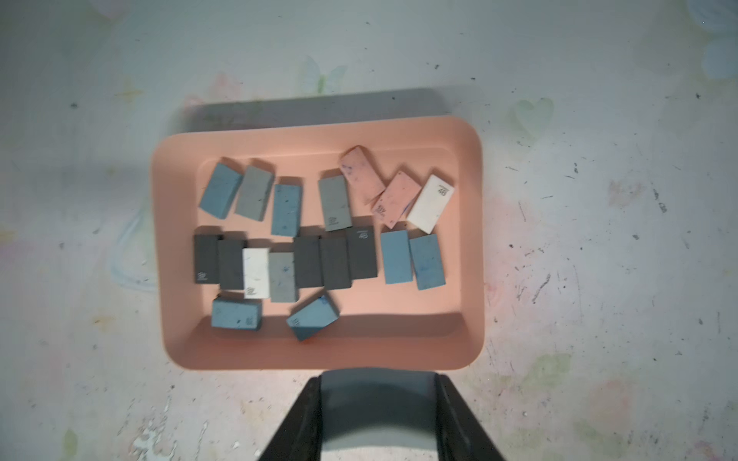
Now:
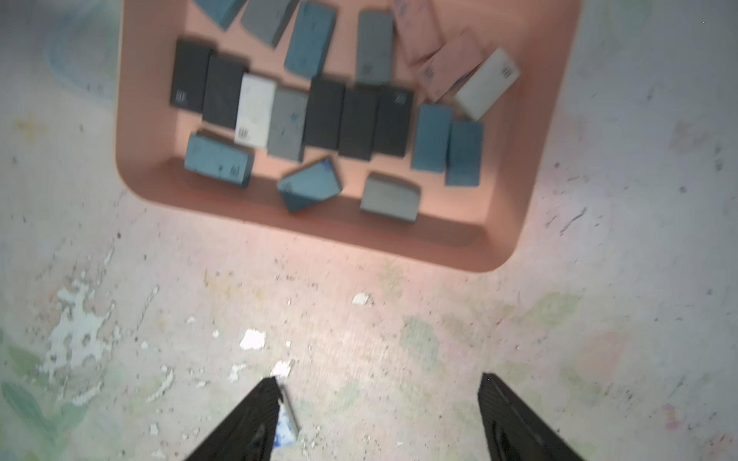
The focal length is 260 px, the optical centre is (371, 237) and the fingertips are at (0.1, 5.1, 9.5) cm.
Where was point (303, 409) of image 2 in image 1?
out of view
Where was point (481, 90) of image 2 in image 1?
[426, 209]
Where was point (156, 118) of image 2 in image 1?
[187, 296]
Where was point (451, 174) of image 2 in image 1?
[420, 280]
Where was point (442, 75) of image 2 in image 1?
[391, 208]
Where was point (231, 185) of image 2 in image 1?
[248, 332]
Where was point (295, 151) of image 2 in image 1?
[292, 294]
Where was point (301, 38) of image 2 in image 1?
[279, 211]
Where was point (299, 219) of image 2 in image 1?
[308, 345]
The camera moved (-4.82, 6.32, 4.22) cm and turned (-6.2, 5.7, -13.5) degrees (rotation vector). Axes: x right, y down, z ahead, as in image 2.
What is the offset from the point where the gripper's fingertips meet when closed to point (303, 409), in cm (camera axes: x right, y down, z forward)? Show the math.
Same point in image 1: out of view, so can't triangulate
Depth ≈ 23.7 cm
Right of the camera ≈ -6.2 cm
Down from the camera ≈ 14.7 cm
From the fingertips = (right, down, depth) − fingertips = (-6.2, 14.7, 23.7) − (0.1, 5.1, 9.5) = (-6.3, 9.6, 14.2) cm
Would closing now pinch that exact spot? no
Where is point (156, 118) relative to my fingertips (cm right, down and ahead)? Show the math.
Same point in image 1: (187, 296)
Lens distortion: small, but non-square pixels can throw off triangulation
Depth ≈ 18.8 cm
Right of the camera ≈ -15.6 cm
Down from the camera ≈ -8.0 cm
From the fingertips = (right, down, depth) − fingertips = (-15.6, -8.0, 18.8) − (0.1, 5.1, 9.5) = (-15.7, -13.1, 9.3) cm
Would closing now pinch that exact spot? no
